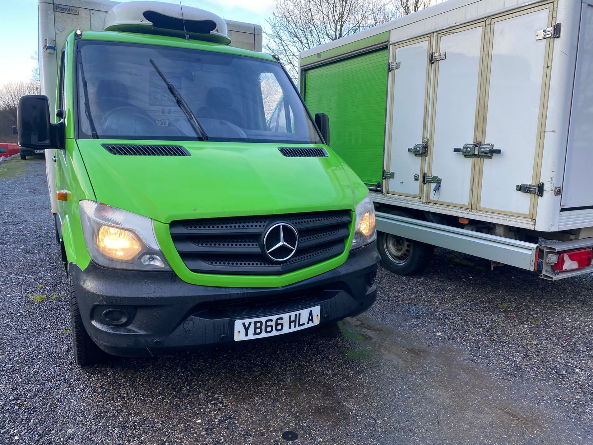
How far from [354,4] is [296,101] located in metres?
19.0

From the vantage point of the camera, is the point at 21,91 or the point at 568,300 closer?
the point at 568,300

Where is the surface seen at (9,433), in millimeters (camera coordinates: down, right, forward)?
(1175, -1596, 2480)

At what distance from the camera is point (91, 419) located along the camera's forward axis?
8.64ft

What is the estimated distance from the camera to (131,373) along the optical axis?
124 inches

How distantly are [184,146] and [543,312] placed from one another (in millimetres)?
3744

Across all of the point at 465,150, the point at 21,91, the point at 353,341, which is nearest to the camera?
the point at 353,341

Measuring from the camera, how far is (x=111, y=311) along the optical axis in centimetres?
243

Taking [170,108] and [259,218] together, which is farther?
[170,108]

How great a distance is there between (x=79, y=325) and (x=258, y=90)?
7.78 ft

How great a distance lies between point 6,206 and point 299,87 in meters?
8.38

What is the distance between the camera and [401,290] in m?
5.05

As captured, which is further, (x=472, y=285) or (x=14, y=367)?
(x=472, y=285)

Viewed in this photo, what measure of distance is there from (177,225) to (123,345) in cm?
72

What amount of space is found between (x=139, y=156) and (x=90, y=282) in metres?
0.84

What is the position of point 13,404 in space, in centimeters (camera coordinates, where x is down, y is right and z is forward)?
(113, -175, 276)

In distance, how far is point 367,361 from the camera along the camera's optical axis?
11.1 feet

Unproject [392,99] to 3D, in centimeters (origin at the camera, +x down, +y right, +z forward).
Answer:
(-151, 117, 544)

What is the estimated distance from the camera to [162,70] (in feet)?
11.5

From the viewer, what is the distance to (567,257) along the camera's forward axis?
3992 mm

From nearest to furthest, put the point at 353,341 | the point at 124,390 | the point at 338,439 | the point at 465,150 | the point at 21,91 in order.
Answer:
the point at 338,439
the point at 124,390
the point at 353,341
the point at 465,150
the point at 21,91

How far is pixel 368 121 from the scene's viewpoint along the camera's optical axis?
19.3 ft

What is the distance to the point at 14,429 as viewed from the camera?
2518 mm
